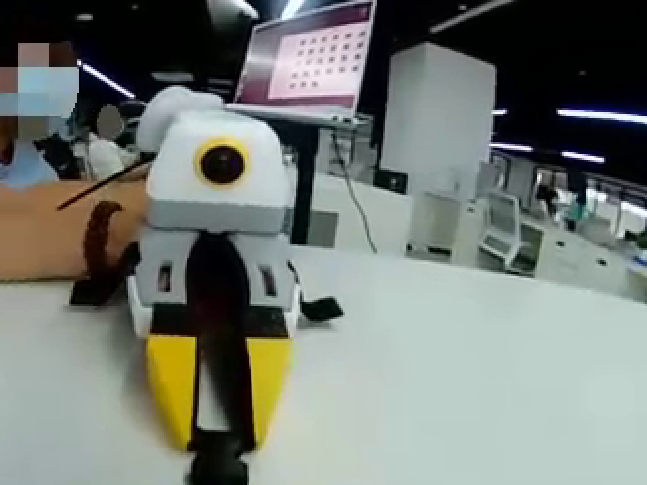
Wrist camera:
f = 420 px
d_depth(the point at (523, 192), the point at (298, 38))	190.2in
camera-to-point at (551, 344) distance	13.4in
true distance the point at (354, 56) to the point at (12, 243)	22.4in
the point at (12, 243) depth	10.3in
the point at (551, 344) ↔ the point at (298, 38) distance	26.3in
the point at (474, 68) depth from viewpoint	175.2in
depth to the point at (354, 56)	25.1in
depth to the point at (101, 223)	11.2in
